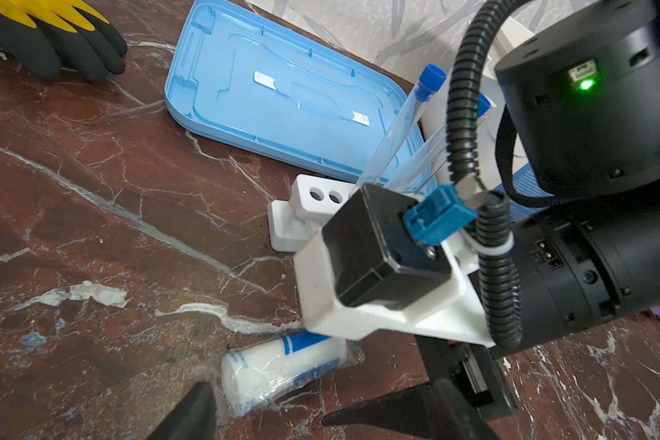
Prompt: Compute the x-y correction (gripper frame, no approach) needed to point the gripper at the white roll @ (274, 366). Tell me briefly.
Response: Go 28 millimetres left and 80 millimetres down.

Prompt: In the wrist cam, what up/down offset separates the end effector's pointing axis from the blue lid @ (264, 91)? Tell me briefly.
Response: Around 35 millimetres up, I think.

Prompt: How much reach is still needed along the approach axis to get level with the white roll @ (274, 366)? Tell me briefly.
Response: 79 millimetres along the approach axis.

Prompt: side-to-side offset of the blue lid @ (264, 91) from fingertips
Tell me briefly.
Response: Just about 65 millimetres left.

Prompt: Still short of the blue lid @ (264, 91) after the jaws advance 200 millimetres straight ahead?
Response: yes

